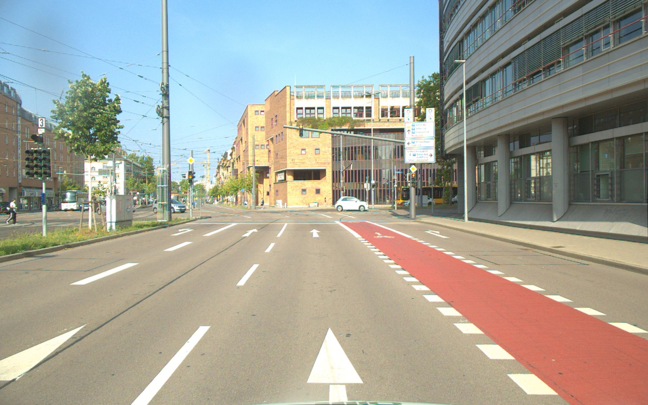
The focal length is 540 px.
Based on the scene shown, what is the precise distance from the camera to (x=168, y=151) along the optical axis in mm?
30663

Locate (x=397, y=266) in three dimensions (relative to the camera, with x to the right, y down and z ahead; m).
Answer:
(1.56, 1.47, 12.52)

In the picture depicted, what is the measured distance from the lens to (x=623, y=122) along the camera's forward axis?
61.5 ft

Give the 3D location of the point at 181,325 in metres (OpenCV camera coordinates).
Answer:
(-1.80, 1.46, 6.61)

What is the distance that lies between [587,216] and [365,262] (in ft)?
35.5

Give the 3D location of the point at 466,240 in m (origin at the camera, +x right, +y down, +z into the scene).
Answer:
(5.02, 1.44, 19.92)

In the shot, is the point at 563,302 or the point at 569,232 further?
the point at 569,232

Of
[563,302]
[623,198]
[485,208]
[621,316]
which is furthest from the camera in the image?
[485,208]

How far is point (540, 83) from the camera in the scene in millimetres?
21817

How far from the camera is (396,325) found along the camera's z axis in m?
6.78

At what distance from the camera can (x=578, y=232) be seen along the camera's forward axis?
65.0 feet

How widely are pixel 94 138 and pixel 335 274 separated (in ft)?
45.1

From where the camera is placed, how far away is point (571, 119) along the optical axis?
2196cm

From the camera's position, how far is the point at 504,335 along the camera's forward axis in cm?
625

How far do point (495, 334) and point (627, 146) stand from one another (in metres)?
15.3

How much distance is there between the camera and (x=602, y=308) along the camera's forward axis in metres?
7.77

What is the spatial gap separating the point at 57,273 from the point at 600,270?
11.3m

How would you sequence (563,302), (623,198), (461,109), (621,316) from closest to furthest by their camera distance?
(621,316)
(563,302)
(623,198)
(461,109)

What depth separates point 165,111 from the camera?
30.6 metres

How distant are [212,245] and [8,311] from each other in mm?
10057

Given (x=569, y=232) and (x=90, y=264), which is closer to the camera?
(x=90, y=264)

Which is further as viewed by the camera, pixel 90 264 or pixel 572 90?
pixel 572 90

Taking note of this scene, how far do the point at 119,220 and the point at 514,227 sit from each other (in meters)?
16.9
